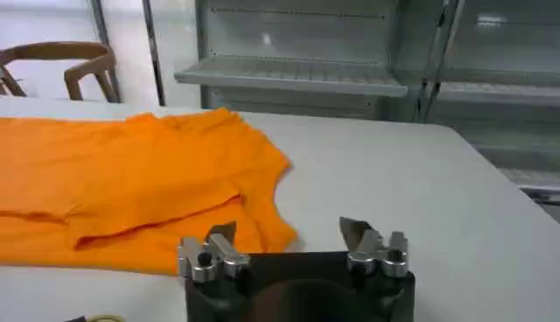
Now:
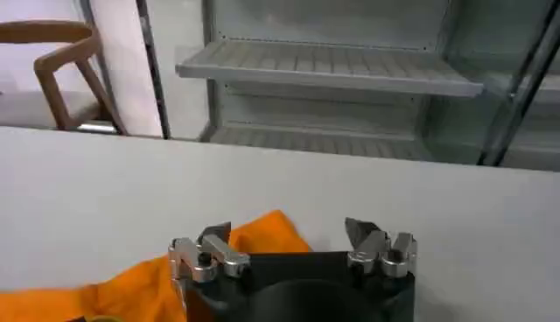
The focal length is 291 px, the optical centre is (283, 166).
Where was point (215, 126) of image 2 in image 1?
hidden
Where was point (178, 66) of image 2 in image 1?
[175, 75]
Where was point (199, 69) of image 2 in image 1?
[193, 77]
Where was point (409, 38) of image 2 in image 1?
[362, 54]
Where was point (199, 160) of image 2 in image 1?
[186, 115]
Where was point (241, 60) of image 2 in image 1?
[226, 71]
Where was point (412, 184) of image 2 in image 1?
[302, 125]
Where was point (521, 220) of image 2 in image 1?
[350, 137]
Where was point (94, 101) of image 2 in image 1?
hidden
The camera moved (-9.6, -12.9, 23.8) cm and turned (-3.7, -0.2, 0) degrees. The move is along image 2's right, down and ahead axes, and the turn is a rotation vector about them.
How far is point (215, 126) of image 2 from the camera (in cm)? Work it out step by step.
Same point in image 1: hidden, so can't triangulate
Depth by eye: about 132.7 cm
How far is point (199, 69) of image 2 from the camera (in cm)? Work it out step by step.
Same point in image 1: (193, 77)
Lens distortion: small
Corrected for the turn = (193, 77) rotated by (3.7, 0.2, 0) degrees = (192, 56)
Shift in y = 56 - 69 = -13 px
Pixels from centre = 56 - 166 = -110 px
Depth = (focal length * move down - pixels from centre * move ahead) / shift = (291 * (-12.9) - (-110) * 23.8) / (-13) = (-3753.9 - (-2618)) / (-13) = -1135.9 / (-13) = 87.4 cm
